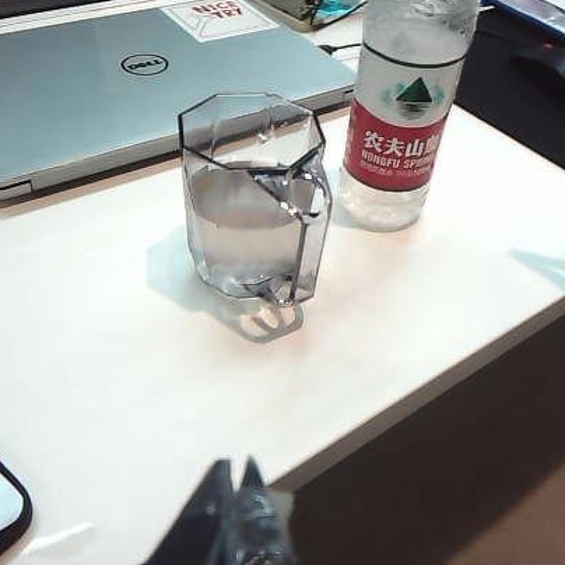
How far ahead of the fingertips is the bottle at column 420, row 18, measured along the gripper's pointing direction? Approx. 29.9cm.
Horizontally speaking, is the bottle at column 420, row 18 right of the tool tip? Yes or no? yes
